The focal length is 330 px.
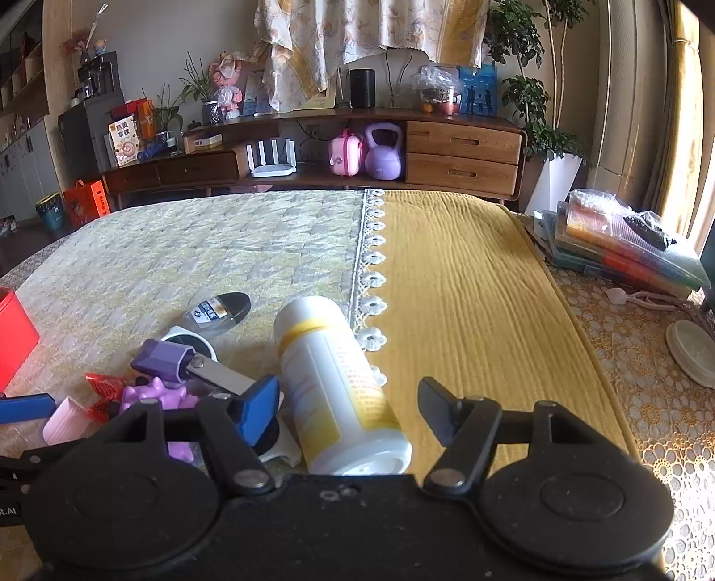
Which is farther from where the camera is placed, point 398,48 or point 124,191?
point 124,191

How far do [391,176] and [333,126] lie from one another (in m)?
0.522

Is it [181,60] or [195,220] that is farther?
[181,60]

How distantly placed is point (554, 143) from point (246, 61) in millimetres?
1611

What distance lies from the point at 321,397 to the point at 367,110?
1.601 m

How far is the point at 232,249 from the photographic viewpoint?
0.336 m

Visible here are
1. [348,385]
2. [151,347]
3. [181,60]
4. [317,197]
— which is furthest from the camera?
[181,60]

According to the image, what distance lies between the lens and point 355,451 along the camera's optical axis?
0.103m

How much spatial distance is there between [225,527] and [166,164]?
80.17 inches

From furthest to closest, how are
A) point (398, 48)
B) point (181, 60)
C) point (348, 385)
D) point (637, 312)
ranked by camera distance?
point (181, 60), point (398, 48), point (637, 312), point (348, 385)

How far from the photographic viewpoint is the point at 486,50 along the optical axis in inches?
42.46

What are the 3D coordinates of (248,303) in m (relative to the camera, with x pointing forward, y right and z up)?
(0.244, -0.077, 0.001)

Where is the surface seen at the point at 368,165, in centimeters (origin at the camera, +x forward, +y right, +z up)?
(142.9, 8.2, 63.6)

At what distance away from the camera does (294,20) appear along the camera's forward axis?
3.863 ft

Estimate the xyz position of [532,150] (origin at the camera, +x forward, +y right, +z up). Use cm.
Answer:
(115.4, 77.4, 65.6)

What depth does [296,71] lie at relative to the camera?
1.363m

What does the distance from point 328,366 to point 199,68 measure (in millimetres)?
2167

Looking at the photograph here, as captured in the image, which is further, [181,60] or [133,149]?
[133,149]

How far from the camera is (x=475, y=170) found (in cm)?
128.8

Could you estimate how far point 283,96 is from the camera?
4.784ft

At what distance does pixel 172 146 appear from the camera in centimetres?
168.0

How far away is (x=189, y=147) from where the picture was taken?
1.505m

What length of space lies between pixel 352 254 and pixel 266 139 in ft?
5.124
